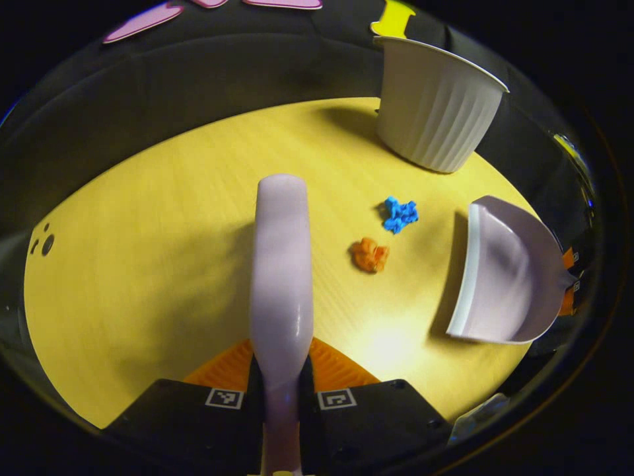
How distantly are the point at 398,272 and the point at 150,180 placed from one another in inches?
14.26

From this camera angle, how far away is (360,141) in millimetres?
331

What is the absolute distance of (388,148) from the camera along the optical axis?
335 mm

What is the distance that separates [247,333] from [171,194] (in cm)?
22.2

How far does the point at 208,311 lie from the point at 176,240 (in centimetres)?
9.8

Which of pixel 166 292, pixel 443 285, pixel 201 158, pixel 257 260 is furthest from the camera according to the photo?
pixel 201 158

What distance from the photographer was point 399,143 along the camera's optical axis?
307mm

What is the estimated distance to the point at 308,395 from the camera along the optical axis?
2.75 inches

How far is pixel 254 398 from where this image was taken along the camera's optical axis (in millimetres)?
64

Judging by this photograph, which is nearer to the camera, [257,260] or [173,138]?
[257,260]

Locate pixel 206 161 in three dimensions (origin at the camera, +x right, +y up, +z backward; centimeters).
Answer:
(-15.9, 13.2, -26.4)

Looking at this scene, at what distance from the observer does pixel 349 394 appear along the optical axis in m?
0.065

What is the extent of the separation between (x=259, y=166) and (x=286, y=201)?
0.547ft

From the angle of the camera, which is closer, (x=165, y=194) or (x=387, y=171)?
(x=165, y=194)

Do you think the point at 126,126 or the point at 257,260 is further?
the point at 126,126

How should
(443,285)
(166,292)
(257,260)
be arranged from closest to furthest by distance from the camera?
(257,260) → (166,292) → (443,285)

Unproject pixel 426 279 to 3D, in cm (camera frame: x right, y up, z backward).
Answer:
(12.2, -4.9, -20.6)

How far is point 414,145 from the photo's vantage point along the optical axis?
0.288 meters

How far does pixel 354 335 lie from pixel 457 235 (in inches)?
8.07

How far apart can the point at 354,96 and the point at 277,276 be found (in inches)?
24.44

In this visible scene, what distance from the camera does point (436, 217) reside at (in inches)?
10.10

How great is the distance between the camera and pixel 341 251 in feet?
0.694

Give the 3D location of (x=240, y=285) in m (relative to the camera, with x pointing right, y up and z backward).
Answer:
(-0.069, -0.049, -0.179)
